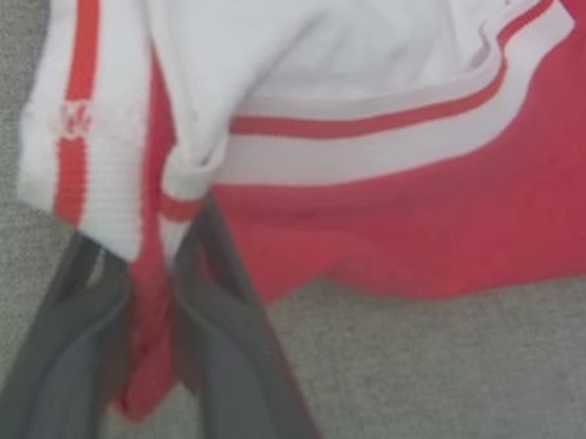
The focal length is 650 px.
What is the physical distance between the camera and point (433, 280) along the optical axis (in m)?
0.17

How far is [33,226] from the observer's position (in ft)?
0.46

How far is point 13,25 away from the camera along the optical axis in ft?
0.51

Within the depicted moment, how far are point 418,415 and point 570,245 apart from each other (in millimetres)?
65

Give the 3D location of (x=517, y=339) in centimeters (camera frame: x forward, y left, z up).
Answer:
(17.9, -5.6, -3.0)

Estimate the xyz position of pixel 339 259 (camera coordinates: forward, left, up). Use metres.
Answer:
(0.156, -0.010, -0.009)

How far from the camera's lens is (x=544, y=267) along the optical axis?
0.611 feet

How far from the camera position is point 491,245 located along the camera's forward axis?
0.591 ft

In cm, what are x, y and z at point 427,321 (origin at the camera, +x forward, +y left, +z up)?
(17.1, -3.3, -2.5)

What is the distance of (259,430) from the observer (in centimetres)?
6.6

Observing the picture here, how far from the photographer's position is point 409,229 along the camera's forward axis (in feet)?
0.55

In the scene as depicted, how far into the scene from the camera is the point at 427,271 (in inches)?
6.72

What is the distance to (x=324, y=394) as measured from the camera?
157mm
